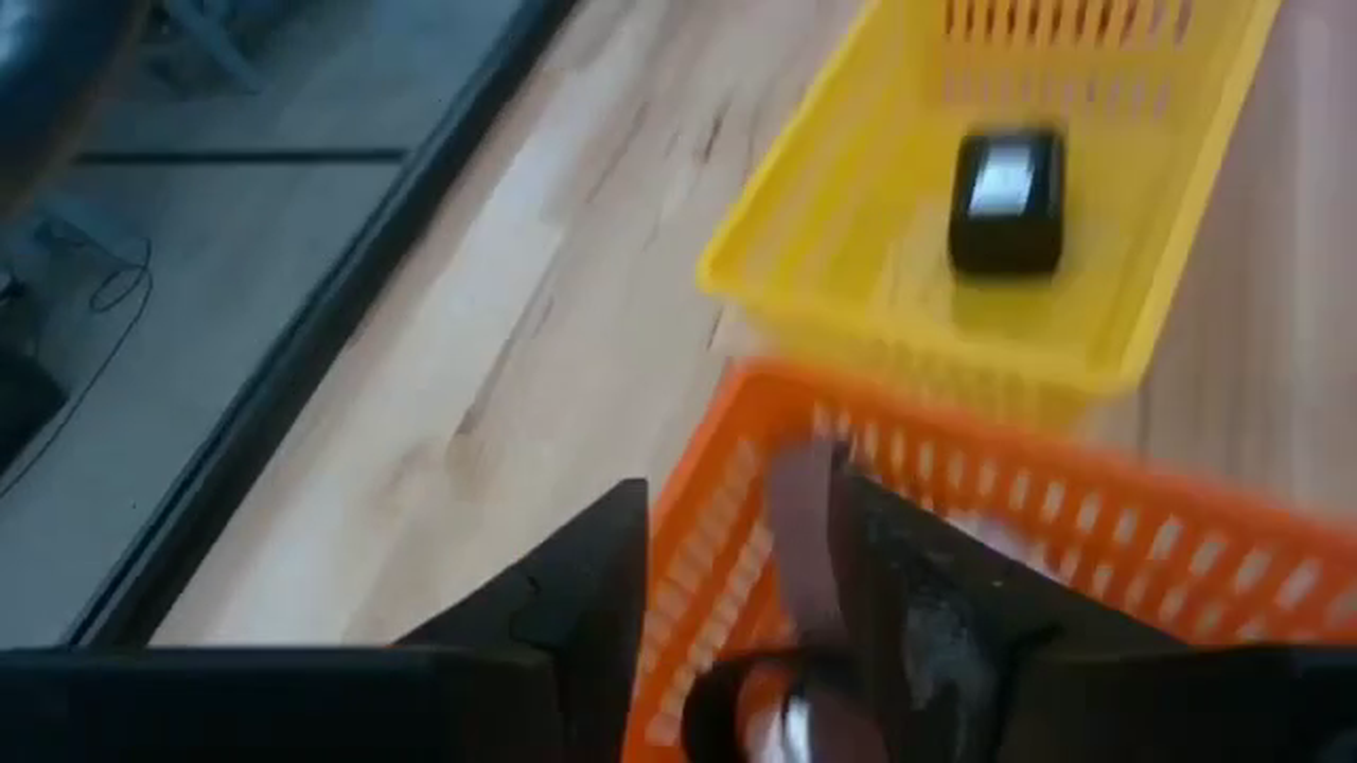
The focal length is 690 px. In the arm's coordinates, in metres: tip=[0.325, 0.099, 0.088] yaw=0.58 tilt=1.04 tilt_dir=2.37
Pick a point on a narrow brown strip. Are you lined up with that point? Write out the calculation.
Narrow brown strip: pixel (806, 528)
Going straight down, the gripper lands at: (827, 630)
Gap right in the picture ≈ 0.000 m
Gap up in the picture ≈ 0.020 m
Picture right, in the arm's axes = (cos(yaw), sin(yaw)) = (cos(0.58), sin(0.58)) = (0.836, 0.548)
Picture up, in the arm's axes = (-sin(yaw), cos(yaw)) = (-0.548, 0.836)
Move = gap right * picture right + gap up * picture up = 0.000 * (0.836, 0.548) + 0.020 * (-0.548, 0.836) = (-0.011, 0.017) m
Target = tip + move = (0.325, 0.099) + (-0.011, 0.017) = (0.314, 0.116) m
Distance to move = sqrt((-0.011)^2 + 0.017^2) = 0.02025 m
Lined up (within 0.02 m)? 0.02025 >= 0.02, so no
